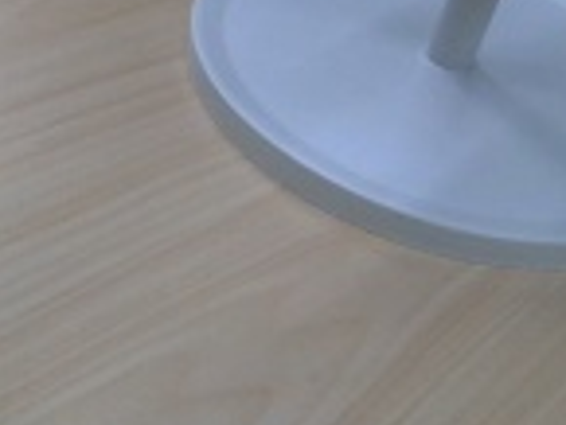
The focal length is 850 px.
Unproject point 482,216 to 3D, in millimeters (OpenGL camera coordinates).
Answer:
(63, -1, -278)

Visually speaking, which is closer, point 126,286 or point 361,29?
point 126,286

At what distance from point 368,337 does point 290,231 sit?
0.04m

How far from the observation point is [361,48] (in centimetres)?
33.7

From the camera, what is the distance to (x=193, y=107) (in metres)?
0.30

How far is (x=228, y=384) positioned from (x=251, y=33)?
157mm

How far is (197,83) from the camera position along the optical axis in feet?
1.02

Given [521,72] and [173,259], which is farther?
[521,72]

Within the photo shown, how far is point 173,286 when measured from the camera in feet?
0.79

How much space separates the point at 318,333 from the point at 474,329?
48mm

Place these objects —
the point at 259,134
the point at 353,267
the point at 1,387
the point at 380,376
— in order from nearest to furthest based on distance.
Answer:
the point at 1,387 → the point at 380,376 → the point at 353,267 → the point at 259,134

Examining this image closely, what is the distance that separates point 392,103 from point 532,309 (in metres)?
0.09

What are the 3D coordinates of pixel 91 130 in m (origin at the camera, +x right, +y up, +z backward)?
(-0.065, 0.028, -0.283)

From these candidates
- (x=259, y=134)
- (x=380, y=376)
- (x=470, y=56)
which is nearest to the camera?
(x=380, y=376)

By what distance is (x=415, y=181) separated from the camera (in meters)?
0.28

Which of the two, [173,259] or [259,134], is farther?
[259,134]

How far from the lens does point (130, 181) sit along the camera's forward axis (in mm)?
270

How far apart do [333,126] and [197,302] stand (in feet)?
0.29

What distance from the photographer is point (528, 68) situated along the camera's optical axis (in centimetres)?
35.3

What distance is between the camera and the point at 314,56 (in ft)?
1.07

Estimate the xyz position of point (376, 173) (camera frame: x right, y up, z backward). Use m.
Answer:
(0.030, 0.013, -0.282)

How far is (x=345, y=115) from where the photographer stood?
30.3 cm

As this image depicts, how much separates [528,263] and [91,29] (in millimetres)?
184
